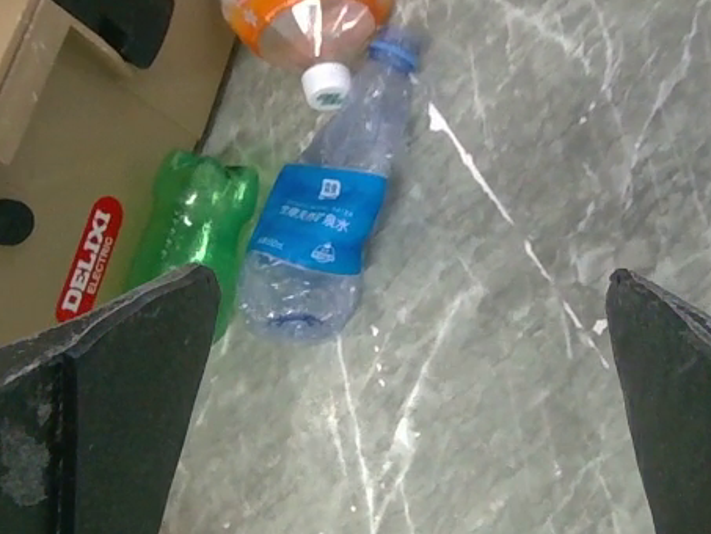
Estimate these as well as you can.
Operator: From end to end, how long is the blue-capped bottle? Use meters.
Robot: 0.189
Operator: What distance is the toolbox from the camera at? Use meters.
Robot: 0.306
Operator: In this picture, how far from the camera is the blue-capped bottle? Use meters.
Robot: 0.375
